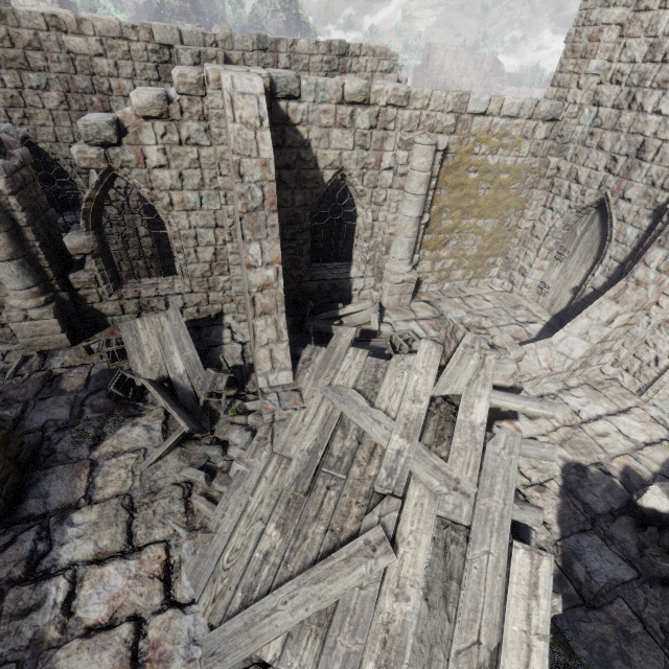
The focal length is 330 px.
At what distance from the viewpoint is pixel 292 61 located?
1028 centimetres

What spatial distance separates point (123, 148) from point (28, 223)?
2.64 meters

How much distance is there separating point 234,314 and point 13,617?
7.48 m

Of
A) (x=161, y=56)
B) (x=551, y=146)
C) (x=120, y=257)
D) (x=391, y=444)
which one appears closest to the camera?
(x=391, y=444)

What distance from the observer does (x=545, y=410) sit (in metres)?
5.69

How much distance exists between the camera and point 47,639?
14.9 ft

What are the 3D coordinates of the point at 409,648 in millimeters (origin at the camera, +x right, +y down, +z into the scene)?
(932, 3918, 4172)

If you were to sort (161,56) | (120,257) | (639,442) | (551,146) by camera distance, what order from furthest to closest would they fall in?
1. (120,257)
2. (551,146)
3. (161,56)
4. (639,442)

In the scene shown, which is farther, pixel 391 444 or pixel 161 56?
pixel 161 56

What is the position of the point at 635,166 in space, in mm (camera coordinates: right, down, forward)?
(7749, -4326, 8625)

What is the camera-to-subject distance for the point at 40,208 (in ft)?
25.5

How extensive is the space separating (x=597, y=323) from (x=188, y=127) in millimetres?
10863

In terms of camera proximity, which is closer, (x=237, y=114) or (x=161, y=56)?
(x=237, y=114)

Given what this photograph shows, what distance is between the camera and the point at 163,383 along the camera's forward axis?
8141 millimetres

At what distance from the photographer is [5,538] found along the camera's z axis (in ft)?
17.7

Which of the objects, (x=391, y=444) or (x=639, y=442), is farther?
(x=639, y=442)

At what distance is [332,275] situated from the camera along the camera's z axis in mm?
10852

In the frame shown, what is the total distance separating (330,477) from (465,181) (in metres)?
9.25

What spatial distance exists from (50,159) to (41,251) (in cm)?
1415

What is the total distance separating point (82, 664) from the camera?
14.4 ft

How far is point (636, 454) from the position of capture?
7.65 meters

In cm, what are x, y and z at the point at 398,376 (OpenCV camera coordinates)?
(128, 84, 664)

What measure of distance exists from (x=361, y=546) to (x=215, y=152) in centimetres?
823
